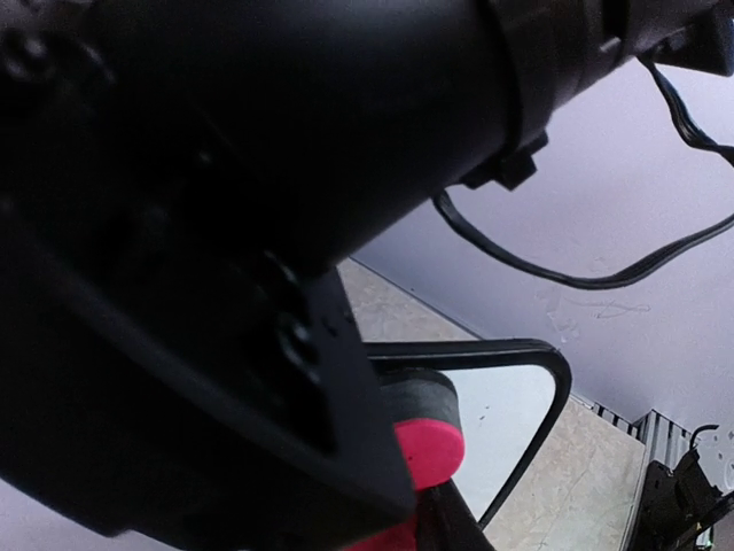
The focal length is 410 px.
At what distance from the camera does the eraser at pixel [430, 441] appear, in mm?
72 millimeters.
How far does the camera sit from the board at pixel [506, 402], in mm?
105 millimeters.
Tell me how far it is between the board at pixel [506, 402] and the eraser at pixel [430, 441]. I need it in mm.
43 millimeters.
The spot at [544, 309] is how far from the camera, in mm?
605 millimeters.
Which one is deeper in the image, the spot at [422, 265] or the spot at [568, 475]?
The spot at [422, 265].
